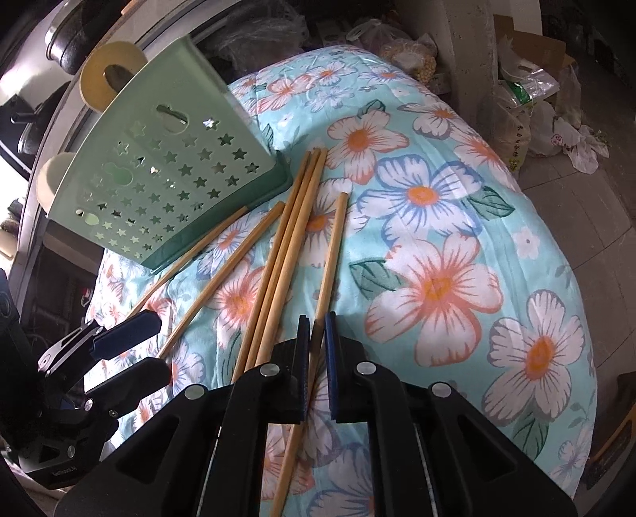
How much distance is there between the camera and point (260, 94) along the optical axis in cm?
25.2

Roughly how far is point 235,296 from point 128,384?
3.73 inches

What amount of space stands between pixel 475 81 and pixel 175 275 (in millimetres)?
673

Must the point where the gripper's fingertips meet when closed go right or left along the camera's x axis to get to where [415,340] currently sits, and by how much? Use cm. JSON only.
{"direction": "right", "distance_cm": 4.8}

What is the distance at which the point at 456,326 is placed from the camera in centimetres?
10.1

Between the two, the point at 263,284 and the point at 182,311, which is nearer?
the point at 263,284

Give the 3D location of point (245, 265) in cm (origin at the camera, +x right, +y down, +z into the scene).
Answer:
(-4.9, 0.2, 16.8)

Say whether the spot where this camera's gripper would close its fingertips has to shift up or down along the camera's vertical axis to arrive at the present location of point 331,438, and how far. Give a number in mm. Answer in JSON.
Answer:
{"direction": "down", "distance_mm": 52}

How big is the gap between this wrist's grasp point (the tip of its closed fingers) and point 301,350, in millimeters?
38

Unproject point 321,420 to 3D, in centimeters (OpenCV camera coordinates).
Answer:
(0.3, 8.1, 10.7)

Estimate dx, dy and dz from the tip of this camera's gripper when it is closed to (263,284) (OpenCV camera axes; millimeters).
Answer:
(-33, -23, 21)

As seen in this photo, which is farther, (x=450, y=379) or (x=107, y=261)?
(x=107, y=261)

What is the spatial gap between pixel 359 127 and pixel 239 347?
18.1 centimetres

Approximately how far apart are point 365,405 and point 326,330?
43mm

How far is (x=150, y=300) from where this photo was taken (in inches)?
7.52

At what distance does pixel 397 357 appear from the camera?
0.107m

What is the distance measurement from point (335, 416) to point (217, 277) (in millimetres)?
131

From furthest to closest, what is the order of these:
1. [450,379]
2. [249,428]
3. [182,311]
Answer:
1. [182,311]
2. [450,379]
3. [249,428]

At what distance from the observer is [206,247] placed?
0.198 m

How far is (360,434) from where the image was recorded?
3.79 inches

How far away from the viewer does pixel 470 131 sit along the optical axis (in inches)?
5.57

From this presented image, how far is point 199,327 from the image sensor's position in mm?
163

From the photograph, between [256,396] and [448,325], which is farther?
[448,325]

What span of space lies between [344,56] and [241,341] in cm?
36.2

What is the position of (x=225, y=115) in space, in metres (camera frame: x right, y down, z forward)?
(-0.057, -0.092, 0.126)

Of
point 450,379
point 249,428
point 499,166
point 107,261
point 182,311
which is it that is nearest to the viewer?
point 249,428

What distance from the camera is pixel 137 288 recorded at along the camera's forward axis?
21.6cm
